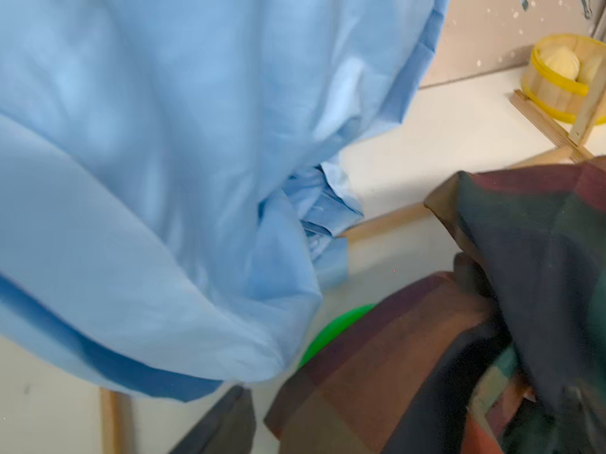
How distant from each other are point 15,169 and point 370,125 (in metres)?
0.357

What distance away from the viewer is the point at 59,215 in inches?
4.61

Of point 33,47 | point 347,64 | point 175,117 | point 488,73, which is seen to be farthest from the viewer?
point 488,73

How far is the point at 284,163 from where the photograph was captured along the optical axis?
1.130 feet

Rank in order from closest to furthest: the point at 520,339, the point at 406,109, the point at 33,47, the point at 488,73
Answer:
the point at 33,47 < the point at 520,339 < the point at 406,109 < the point at 488,73

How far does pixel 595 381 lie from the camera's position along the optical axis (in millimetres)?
172

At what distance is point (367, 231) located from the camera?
0.459 metres

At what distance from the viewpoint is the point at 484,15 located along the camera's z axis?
604 millimetres

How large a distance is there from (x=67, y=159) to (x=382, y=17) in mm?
273

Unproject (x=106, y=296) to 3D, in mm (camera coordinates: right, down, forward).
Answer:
(-58, 19, 143)

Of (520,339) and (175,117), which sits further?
(520,339)

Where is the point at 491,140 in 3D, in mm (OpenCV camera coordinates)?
(283, -122, 531)

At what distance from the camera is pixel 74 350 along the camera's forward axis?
0.624 ft

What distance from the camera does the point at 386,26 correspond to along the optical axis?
315mm

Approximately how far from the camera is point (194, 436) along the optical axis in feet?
0.289

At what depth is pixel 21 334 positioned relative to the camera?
0.174 m

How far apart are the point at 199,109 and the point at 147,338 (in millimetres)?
88

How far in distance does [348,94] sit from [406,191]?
0.660ft

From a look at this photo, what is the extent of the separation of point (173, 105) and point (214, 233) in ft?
0.258

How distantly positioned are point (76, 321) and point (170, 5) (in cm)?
10.2

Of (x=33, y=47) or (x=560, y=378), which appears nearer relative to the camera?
(x=33, y=47)

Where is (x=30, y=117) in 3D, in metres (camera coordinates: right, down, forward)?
(-0.060, -0.025, 0.105)

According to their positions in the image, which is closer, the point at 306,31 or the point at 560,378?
the point at 560,378
